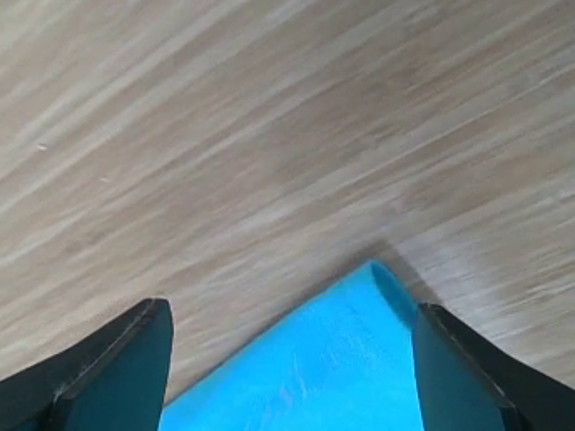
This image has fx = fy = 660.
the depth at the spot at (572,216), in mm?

About 180 mm.

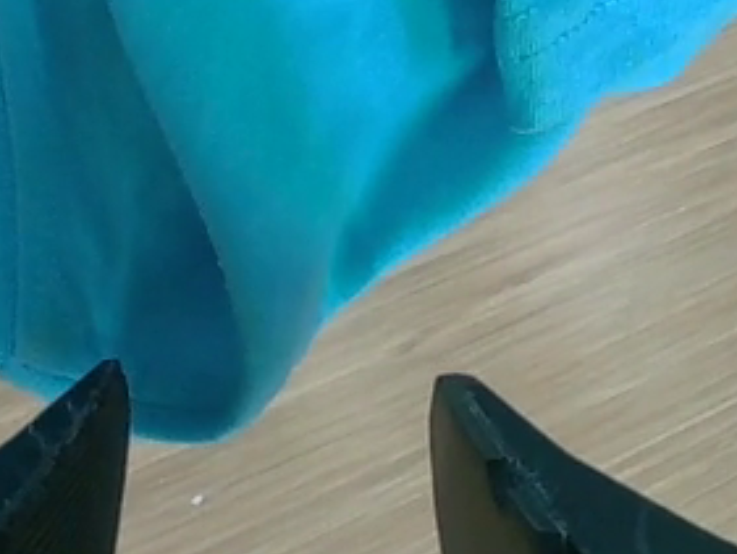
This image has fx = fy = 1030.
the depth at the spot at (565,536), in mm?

About 87 mm.

